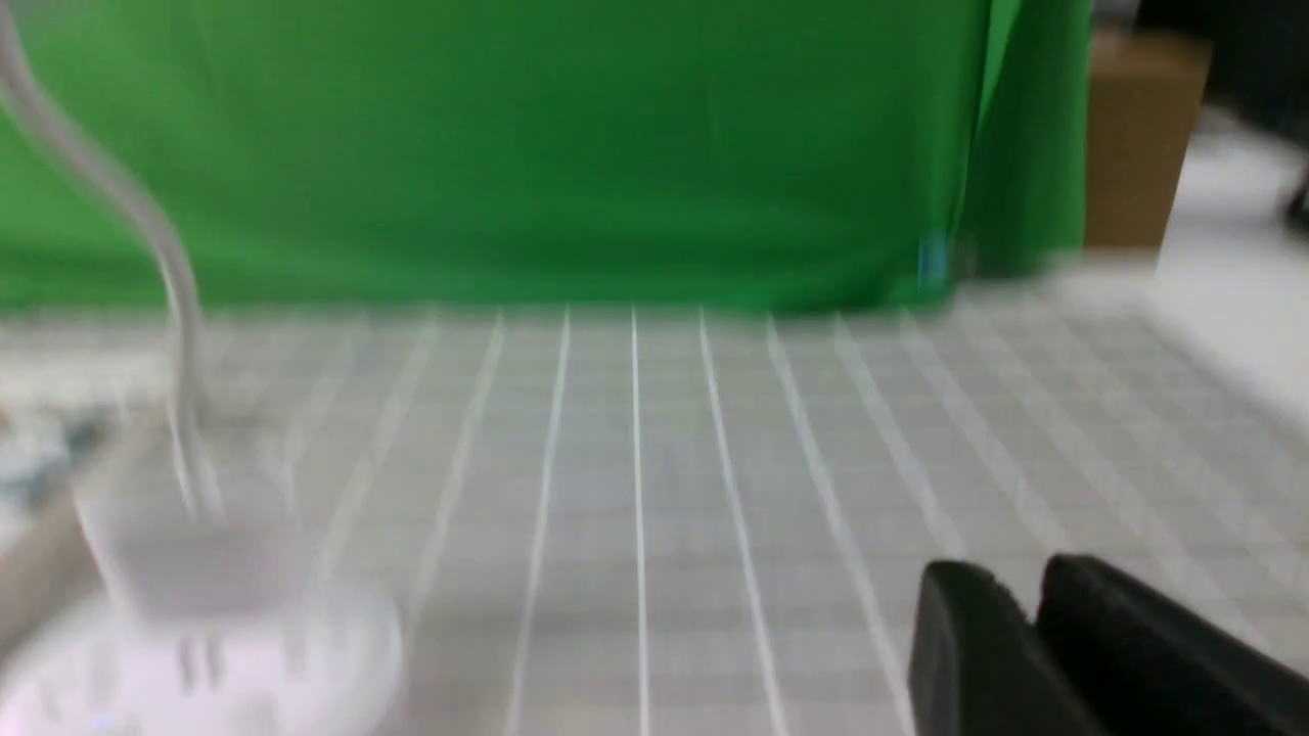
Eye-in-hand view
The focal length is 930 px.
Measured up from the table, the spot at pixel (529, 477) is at 0.000 metres.
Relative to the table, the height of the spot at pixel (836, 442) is 0.000 metres.
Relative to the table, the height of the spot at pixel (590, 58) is 0.186 metres.
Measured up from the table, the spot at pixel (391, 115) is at 0.151 metres.
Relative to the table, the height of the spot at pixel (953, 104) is 0.155 metres.
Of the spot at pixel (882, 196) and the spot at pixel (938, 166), the spot at pixel (938, 166) is higher.
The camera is 0.268 metres above the table.
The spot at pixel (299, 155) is 0.124 metres above the table.
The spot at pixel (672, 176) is 0.109 metres above the table.
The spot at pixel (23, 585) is 0.016 metres above the table.
